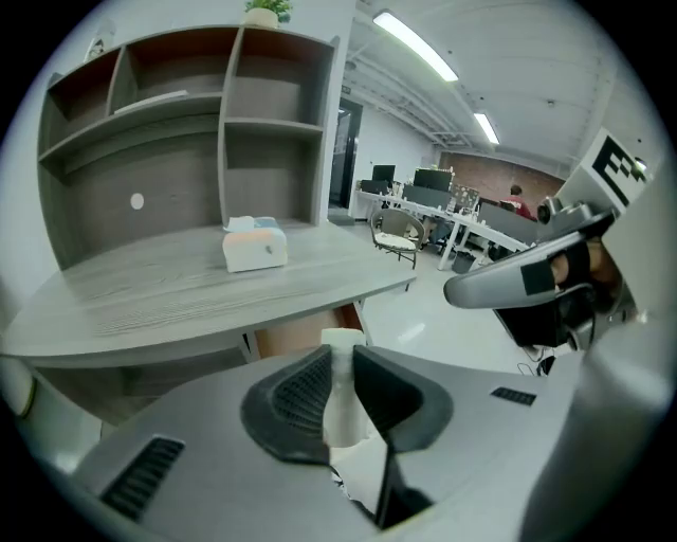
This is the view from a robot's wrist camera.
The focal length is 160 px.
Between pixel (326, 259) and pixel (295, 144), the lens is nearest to pixel (326, 259).
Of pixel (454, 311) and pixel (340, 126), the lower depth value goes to pixel (454, 311).
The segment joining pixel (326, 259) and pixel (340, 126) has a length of three hundred ninety-one centimetres.
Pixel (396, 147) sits three hundred two centimetres from the camera.
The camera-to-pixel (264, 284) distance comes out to nineteen centimetres.
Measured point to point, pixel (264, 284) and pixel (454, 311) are one hundred sixty centimetres apart.
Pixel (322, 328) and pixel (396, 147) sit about four hundred twenty-five centimetres from each other.
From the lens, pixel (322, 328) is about twenty-nine centimetres away.
